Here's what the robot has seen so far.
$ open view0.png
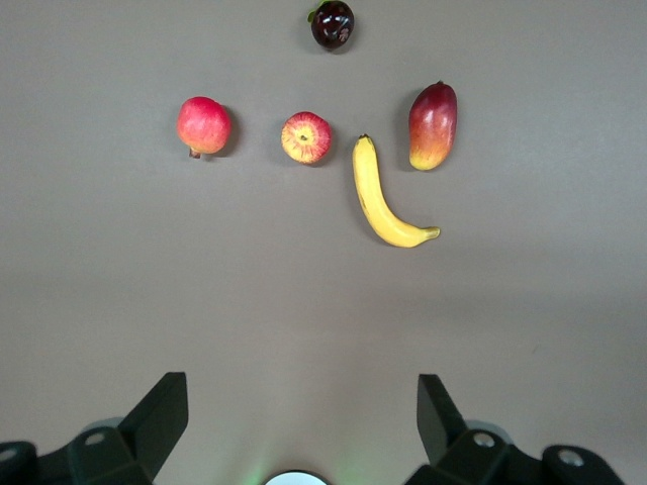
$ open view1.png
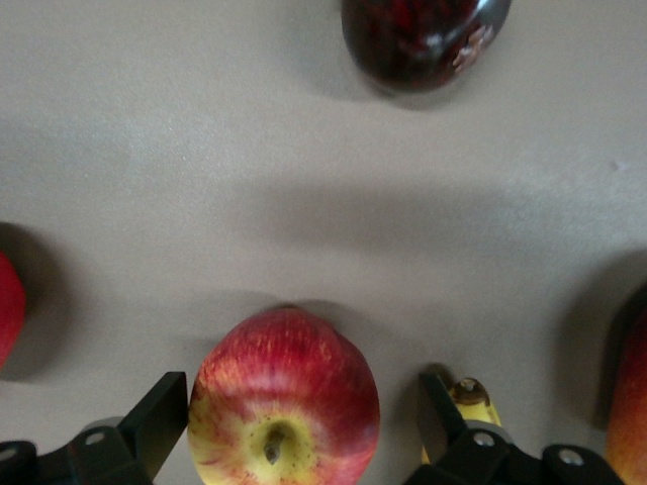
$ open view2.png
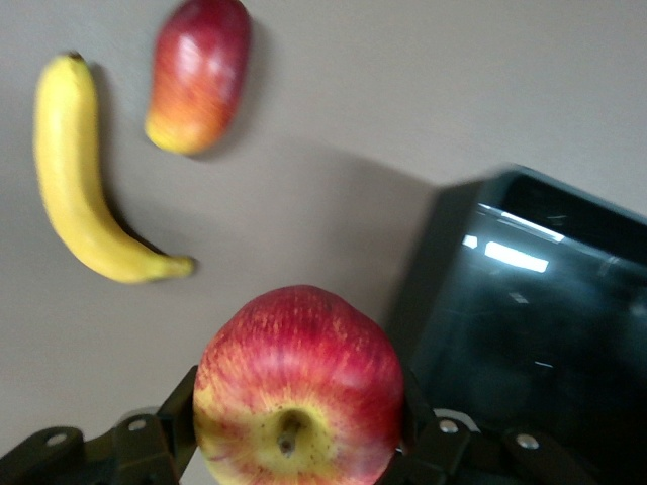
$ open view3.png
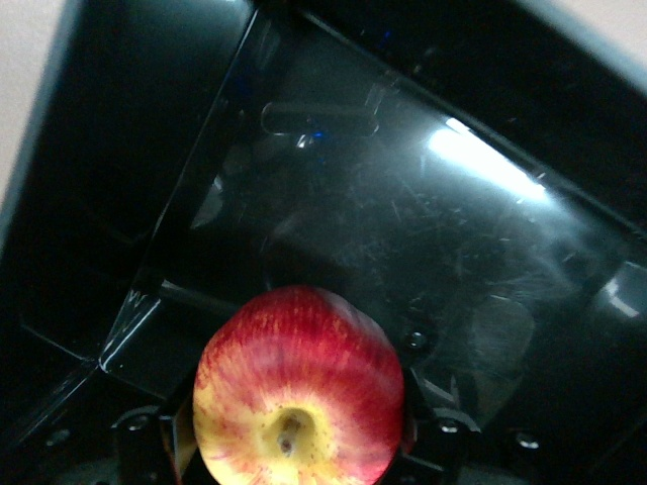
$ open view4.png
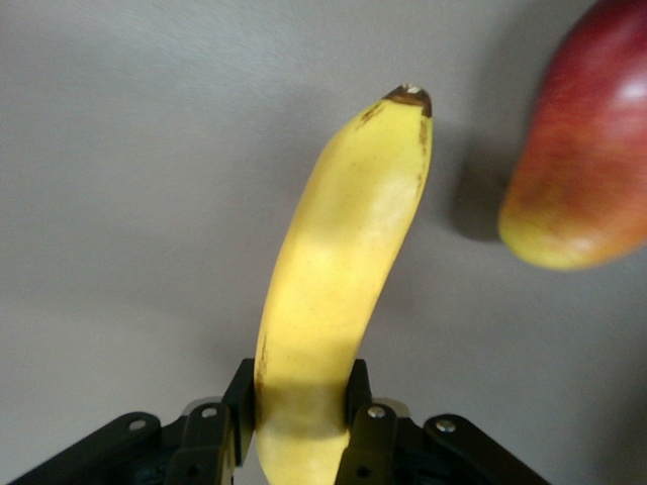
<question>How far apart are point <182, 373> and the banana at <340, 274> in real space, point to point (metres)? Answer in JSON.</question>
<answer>{"result_m": 0.158}</answer>
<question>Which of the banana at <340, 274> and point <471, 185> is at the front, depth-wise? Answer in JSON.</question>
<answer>{"result": "banana at <340, 274>"}</answer>
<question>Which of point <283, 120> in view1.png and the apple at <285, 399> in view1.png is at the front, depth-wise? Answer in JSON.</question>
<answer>{"result": "apple at <285, 399> in view1.png"}</answer>
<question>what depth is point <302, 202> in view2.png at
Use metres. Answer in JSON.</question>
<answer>{"result_m": 0.347}</answer>
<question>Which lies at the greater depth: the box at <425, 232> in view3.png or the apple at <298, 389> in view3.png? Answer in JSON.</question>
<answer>{"result": "box"}</answer>
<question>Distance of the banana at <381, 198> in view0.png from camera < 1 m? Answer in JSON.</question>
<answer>{"result": true}</answer>
